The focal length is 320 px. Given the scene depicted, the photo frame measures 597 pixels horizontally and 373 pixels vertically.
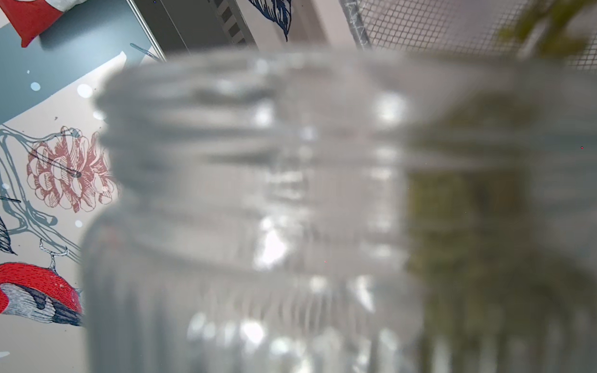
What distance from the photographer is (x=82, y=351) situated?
558 mm

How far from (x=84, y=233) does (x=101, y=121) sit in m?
0.155

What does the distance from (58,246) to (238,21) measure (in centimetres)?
42.4

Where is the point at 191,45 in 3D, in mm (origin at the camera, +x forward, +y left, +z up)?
(285, 89, 113)

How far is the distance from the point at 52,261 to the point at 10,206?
0.089m

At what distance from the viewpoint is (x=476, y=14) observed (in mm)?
176

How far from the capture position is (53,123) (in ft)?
1.516

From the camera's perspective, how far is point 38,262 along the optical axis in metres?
0.513

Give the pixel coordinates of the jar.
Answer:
[318, 254]

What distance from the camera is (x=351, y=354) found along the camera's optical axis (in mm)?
140

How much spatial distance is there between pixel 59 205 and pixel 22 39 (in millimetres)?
206

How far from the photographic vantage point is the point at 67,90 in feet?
1.481

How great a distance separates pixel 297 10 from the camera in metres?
0.449

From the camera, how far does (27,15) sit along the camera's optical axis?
0.377 m

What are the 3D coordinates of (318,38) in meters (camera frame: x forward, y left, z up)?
(0.461, -0.031, 0.199)
